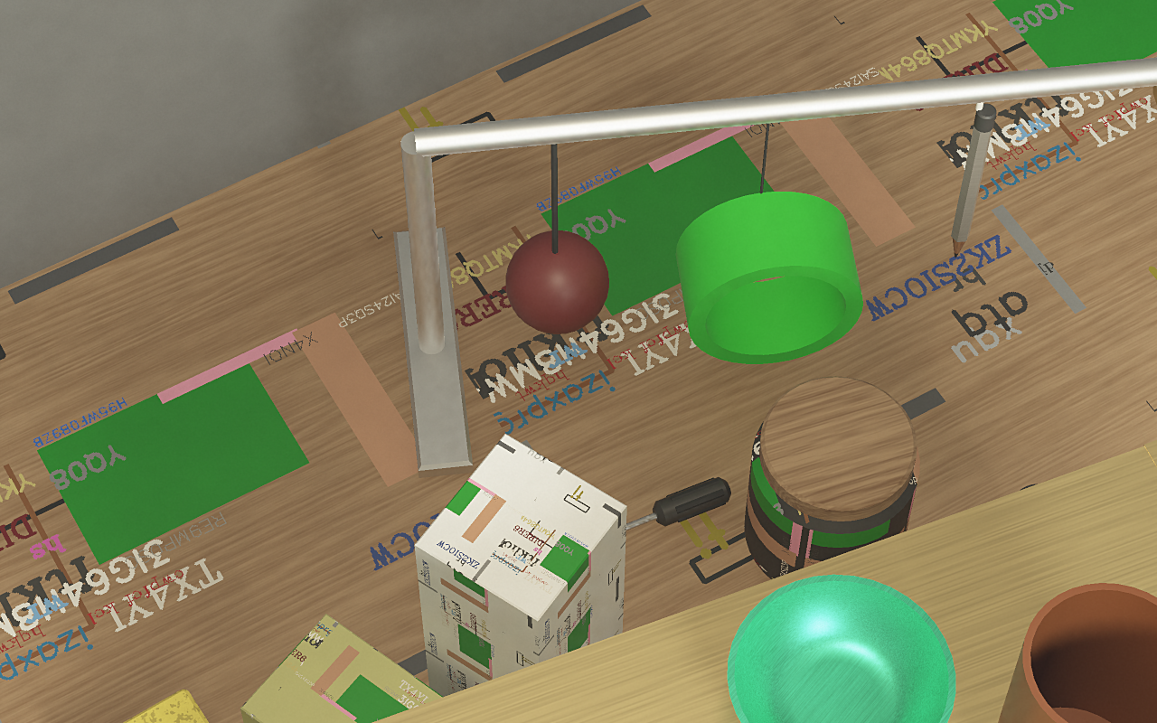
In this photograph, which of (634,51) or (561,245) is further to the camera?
(634,51)

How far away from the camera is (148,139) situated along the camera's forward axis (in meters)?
1.506

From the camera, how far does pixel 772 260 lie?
1.398 meters

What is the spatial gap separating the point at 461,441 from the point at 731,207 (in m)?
0.198

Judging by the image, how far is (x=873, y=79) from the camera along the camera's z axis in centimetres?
162.2

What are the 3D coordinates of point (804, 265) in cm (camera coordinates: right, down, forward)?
(11.7, -5.0, 139.8)

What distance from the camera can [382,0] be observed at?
152.1cm

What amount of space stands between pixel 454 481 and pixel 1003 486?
301mm

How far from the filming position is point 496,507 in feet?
4.100

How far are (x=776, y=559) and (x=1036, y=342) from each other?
0.222 metres

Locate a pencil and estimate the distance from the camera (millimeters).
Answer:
(973, 175), 1420 millimeters

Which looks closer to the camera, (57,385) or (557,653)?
(557,653)

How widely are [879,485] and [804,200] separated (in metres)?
0.166

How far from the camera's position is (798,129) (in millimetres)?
1601

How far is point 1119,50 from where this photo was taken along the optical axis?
163.4 centimetres

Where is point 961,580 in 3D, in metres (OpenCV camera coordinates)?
(0.165, 0.095, 1.159)

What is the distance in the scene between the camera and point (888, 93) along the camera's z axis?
1.357m

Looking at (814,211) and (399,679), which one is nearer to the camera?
(399,679)
